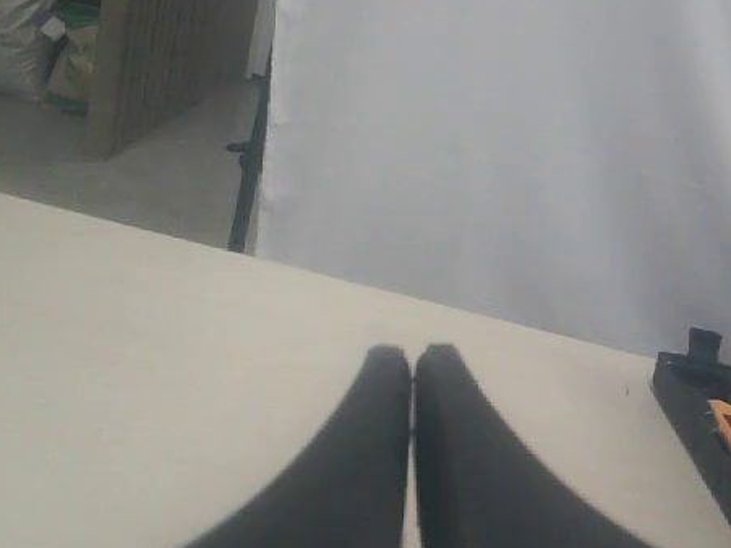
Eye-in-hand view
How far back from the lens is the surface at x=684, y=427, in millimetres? The depth is 506 mm.
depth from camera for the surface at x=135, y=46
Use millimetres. I'd say 1951 mm.
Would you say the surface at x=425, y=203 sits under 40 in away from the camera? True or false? true
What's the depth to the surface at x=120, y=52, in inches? Looks like 73.8 in.
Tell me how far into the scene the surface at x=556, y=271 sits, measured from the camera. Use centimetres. It's roughly 73.0 cm from the lens.
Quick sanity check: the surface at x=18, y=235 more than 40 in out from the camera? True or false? false
